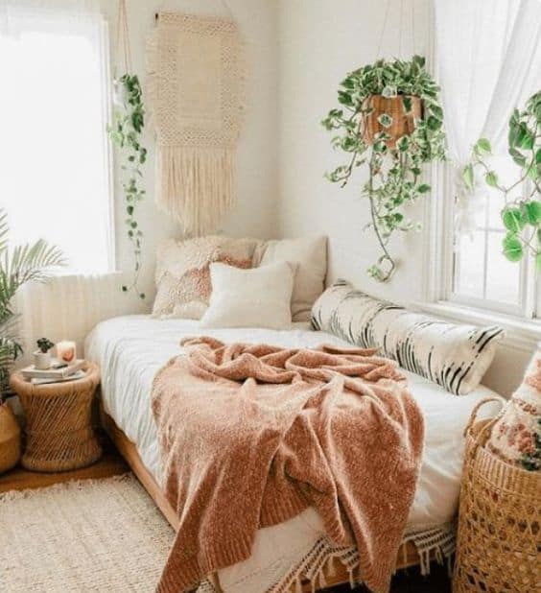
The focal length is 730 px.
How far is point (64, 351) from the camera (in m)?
3.52
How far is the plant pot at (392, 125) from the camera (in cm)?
284.0
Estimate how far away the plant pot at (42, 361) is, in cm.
337.9
